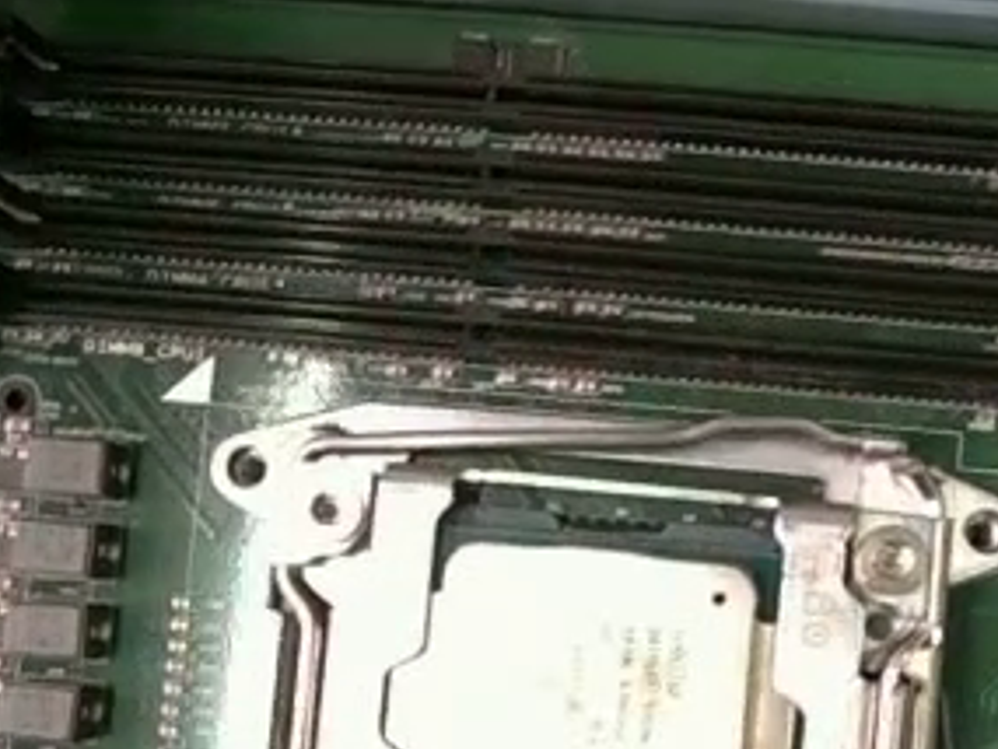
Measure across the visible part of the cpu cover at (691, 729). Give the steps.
Actual span ≈ 8.2 cm
Opposite edges: (270, 700), (937, 746)
Span in pixels = √((937 − 270)² + (746 − 700)²) = 669 px
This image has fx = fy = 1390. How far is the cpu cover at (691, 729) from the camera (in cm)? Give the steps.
Depth = focal length × actual span / span in pixels = 1390 × 8.2 / 669 = 17.0 cm
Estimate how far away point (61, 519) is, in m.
0.174
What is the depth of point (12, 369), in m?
0.180
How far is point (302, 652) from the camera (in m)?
0.171
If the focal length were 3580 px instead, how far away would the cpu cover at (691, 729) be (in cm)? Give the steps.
Depth = focal length × actual span / span in pixels = 3580 × 8.2 / 669 = 43.9 cm
